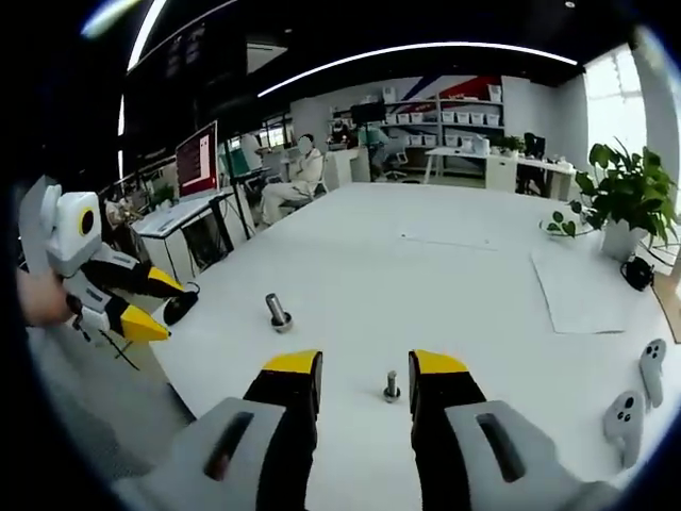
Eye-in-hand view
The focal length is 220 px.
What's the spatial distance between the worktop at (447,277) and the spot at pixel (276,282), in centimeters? ~35.8 cm
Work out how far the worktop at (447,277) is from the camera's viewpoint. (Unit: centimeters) ~41.1 cm
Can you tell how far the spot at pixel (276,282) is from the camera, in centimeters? ~46.9 cm
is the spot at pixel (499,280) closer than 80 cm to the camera yep
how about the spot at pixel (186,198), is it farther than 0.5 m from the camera yep
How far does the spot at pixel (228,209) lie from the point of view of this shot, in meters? ~2.075 m
